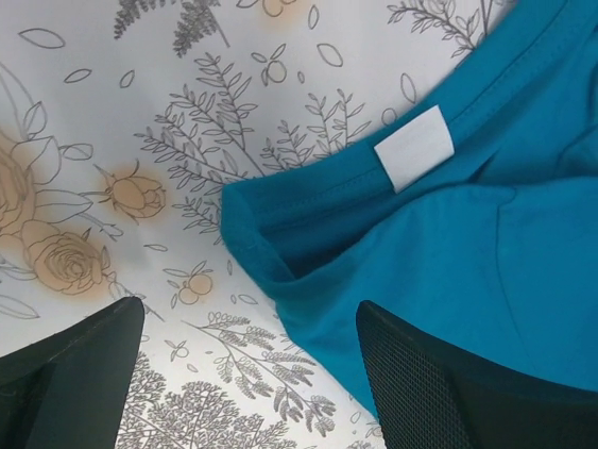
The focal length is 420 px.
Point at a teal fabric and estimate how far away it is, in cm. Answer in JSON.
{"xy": [481, 254], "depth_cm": 17.3}
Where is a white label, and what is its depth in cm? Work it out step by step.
Pixel: (420, 146)
Edges: (386, 169), (447, 127)
Size in pixels = sqrt((447 - 386)^2 + (169 - 127)^2) = 74 px
True size: about 2.6 cm
Depth = focal length * true size / size in pixels = 420 * 2.6 / 74 = 14.8 cm
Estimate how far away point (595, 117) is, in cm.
15.6
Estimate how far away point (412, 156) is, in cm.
15.4
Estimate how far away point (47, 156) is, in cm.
14.1
